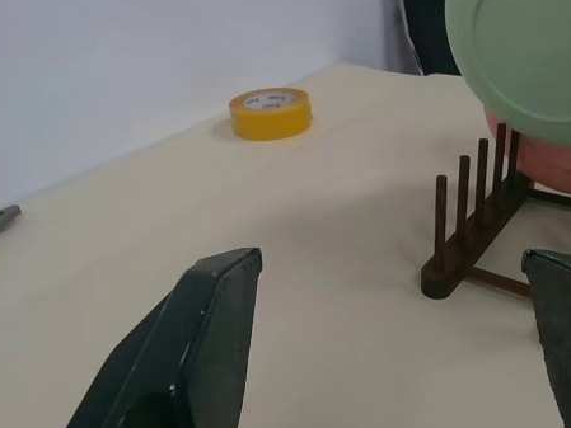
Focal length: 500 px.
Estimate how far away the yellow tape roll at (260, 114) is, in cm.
63.1
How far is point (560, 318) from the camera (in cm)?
8.9
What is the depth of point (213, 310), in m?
0.071
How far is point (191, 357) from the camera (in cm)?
6.3
